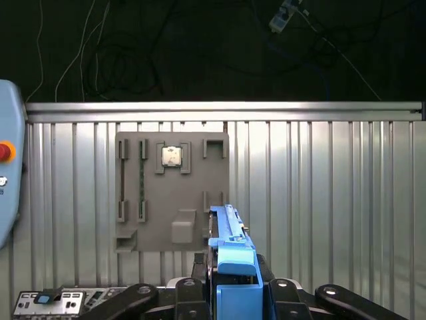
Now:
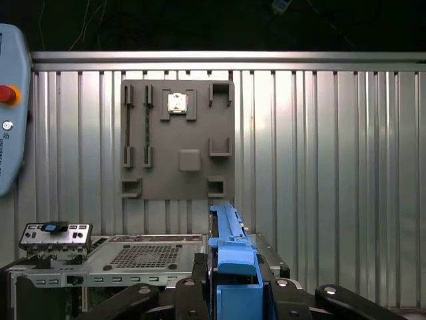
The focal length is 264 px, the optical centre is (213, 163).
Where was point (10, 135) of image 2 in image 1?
[5, 191]
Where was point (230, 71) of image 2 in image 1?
[225, 121]
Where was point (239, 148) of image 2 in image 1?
[234, 199]
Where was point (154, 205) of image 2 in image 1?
[149, 256]
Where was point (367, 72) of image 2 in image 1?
[362, 122]
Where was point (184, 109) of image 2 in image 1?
[178, 162]
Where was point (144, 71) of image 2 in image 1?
[139, 122]
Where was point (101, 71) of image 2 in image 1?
[96, 122]
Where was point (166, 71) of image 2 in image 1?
[160, 122]
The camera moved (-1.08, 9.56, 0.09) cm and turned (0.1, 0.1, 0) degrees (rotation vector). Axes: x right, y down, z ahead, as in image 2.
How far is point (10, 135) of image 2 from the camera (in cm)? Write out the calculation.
Same point in image 1: (5, 191)
Lens distortion: small
Corrected for the turn = (5, 191) rotated by (-0.1, -0.1, 0) degrees = (4, 192)
Disparity in y = 192 - 135 = 57 px
Pixels from centre = 192 - 163 = 29 px
Depth = (focal length * move down - pixels from centre * move ahead) / disparity = (264 * 9.56 - 29 * 0.09) / 57 = (2523.84 - 2.61) / 57 = 2521.23 / 57 = 44.2 cm
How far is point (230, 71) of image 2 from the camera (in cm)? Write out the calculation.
Same point in image 1: (225, 121)
Lens distortion: small
Corrected for the turn = (225, 121) rotated by (-0.1, -0.1, 0) degrees = (225, 121)
Disparity in y = 121 - 71 = 50 px
Pixels from centre = 121 - 163 = -42 px
Depth = (focal length * move down - pixels from centre * move ahead) / disparity = (264 * 9.56 - (-42) * 0.09) / 50 = (2523.84 - (-3.78)) / 50 = 2527.62 / 50 = 50.6 cm
